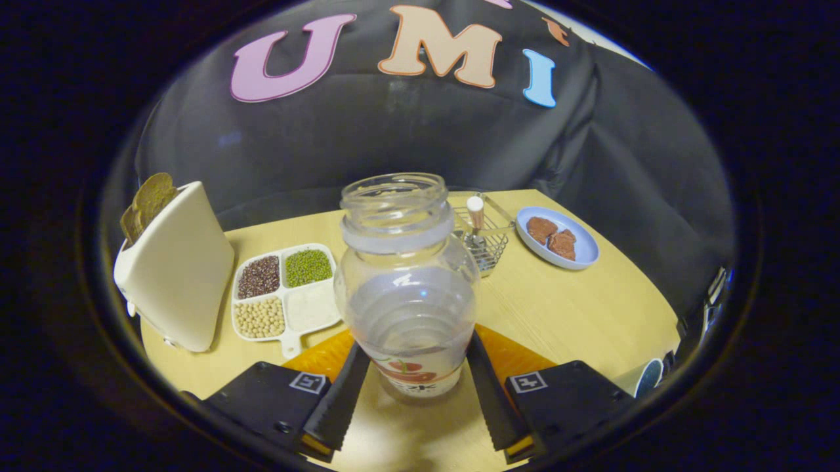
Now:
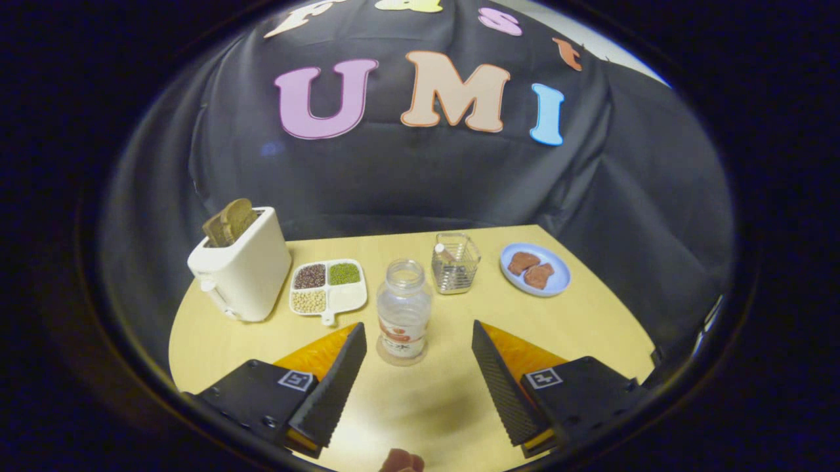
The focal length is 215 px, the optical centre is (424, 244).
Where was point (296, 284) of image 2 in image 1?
[240, 292]
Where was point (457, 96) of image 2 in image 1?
[446, 48]
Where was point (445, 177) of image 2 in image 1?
[431, 135]
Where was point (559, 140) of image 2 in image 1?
[552, 103]
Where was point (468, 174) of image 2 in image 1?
[457, 132]
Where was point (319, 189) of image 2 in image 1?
[273, 159]
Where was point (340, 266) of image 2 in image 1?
[301, 255]
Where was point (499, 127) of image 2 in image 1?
[491, 83]
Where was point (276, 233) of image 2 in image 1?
[206, 217]
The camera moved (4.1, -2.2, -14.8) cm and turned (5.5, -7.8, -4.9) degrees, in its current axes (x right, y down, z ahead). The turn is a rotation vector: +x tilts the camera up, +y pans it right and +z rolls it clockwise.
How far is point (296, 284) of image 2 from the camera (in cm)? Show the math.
In image 1: (240, 292)
Lens distortion: too large to triangulate
Depth ≈ 35.7 cm
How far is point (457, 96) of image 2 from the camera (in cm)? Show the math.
In image 1: (446, 48)
Lens distortion: too large to triangulate
Depth ≈ 48.7 cm
